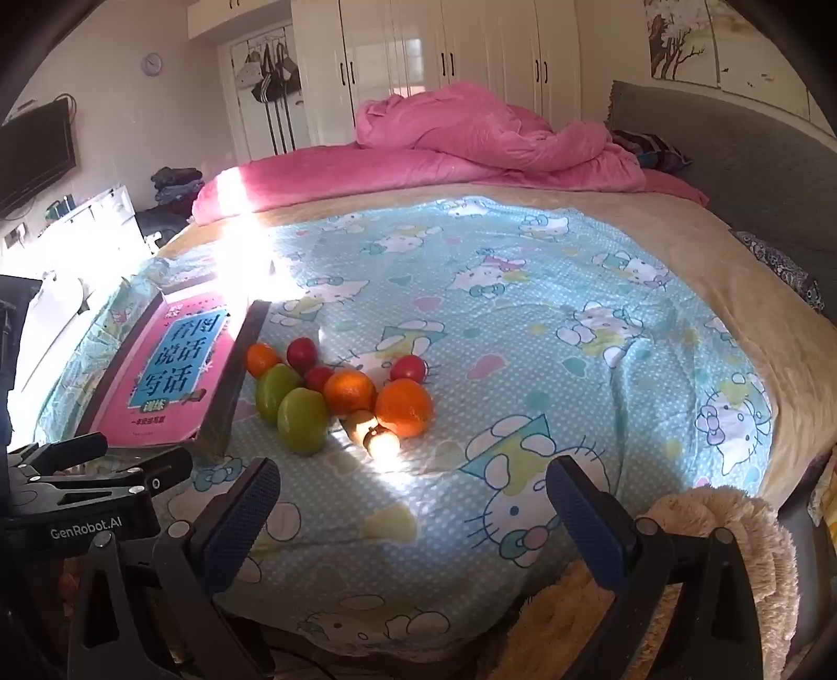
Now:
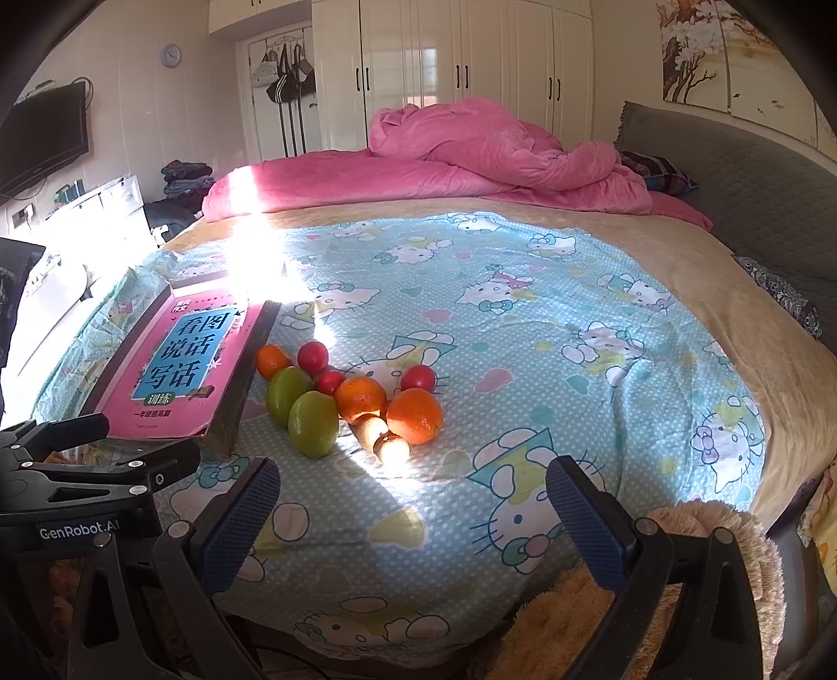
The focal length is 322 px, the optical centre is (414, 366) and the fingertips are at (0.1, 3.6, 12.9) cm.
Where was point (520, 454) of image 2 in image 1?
[515, 442]
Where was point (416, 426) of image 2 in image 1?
[405, 418]
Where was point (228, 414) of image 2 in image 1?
[219, 416]
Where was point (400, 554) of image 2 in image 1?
[394, 551]
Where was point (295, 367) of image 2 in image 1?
[284, 365]
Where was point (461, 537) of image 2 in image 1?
[455, 532]
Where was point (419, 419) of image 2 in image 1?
[407, 410]
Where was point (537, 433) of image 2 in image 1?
[532, 420]
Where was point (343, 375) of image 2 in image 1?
[332, 370]
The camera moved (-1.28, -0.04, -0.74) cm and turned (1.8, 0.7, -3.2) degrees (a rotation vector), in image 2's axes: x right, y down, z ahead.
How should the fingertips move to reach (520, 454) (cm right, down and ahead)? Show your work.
Match in image 1: (515, 442)
Lens distortion: too large to triangulate
Depth by eye ≈ 22.0 cm
Right of the camera ≈ 7.7 cm
Down from the camera ≈ 6.4 cm
From the fingertips = (right, down, depth) − fingertips = (7.7, 6.4, 22.0) − (0.1, 3.6, 12.9) = (7.6, 2.8, 9.1) cm
Between the fingers? no
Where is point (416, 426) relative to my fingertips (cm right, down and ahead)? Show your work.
Match in image 1: (405, 418)
Lens distortion: small
Corrected for the turn = (405, 418) rotated by (-1.8, -0.7, 3.2) degrees = (398, 428)
Disparity in x = 398 − 416 = -18 px
Pixels from centre = 398 − 414 = -16 px
Depth = (focal length × move right − pixels from centre × move ahead) / disparity = (322 × (-1.28) − (-16) × (-0.74)) / (-18) = (-412.16 − 11.84) / (-18) = -424 / (-18) = 23.6 cm
Right of the camera = (x − centre x) × depth / focal length = (416 − 414) × 23.6 / 322 = 0.1 cm
Down from the camera = (y − centre y) × depth / focal length = (426 − 366) × 23.6 / 322 = 4.4 cm
From the fingertips = (right, down, depth) − fingertips = (0.1, 4.4, 23.6) − (0.1, 3.6, 12.9) = (0.0, 0.8, 10.7) cm
Between the fingers? no
